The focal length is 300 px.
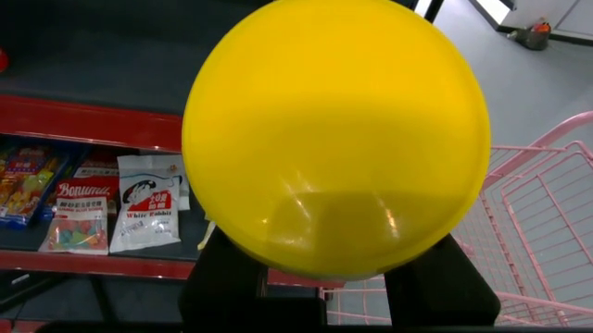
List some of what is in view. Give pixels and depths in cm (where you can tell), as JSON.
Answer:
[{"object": "yellow-lidded can", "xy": [334, 140], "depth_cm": 7.4}, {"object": "white packet", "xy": [145, 204], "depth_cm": 66.3}, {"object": "pink wire cart", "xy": [556, 221]}]

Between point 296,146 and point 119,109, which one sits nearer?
point 296,146

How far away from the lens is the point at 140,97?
0.324 metres

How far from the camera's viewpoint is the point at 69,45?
36.7 cm

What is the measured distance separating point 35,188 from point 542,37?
12.514ft

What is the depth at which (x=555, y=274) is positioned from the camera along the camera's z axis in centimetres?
138.7

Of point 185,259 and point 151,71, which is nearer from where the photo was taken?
point 151,71

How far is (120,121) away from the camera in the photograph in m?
0.314

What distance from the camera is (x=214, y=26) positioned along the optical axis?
45.6cm

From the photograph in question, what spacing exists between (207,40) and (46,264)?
0.574m

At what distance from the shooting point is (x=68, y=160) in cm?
71.5

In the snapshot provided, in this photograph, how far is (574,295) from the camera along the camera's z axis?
1352mm

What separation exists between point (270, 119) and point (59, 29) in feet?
1.513

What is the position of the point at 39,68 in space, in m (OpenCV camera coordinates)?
(-0.281, -0.111, 0.332)

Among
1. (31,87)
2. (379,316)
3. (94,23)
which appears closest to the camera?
(31,87)

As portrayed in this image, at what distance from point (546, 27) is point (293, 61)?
12.522 ft

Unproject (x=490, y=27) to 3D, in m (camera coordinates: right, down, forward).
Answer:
(1.931, -1.403, 2.952)

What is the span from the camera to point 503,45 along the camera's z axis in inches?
110.48
